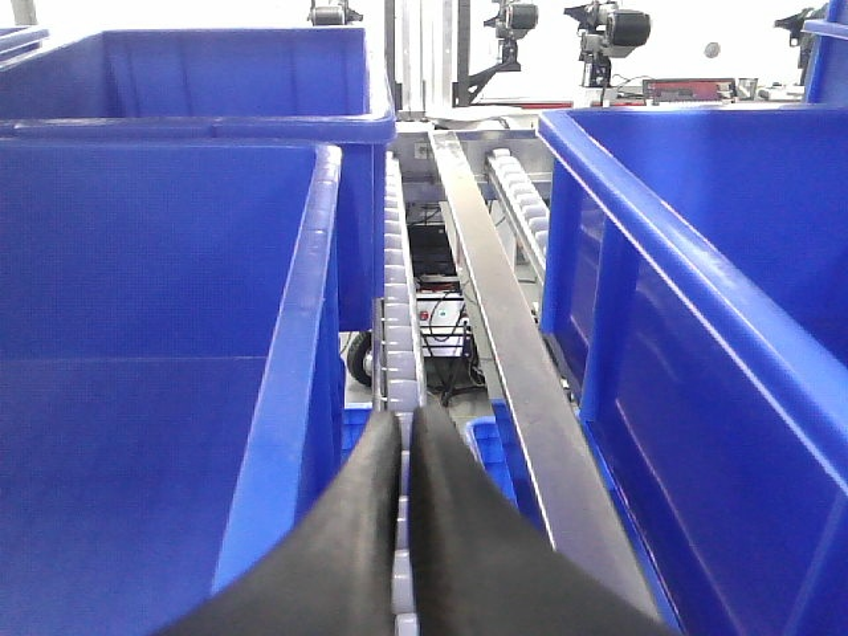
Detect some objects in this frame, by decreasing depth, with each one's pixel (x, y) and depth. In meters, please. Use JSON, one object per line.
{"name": "black camera", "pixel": [607, 31], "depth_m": 1.527}
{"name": "blue plastic bin", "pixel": [828, 73], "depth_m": 0.855}
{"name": "blue plastic bin", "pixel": [316, 84], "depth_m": 0.853}
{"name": "metal roller conveyor", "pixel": [526, 212], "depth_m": 0.779}
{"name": "metal roller conveyor", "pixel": [399, 359], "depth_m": 0.492}
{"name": "blue plastic bin", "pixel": [171, 378], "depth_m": 0.444}
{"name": "blue plastic bin", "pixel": [696, 294], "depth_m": 0.234}

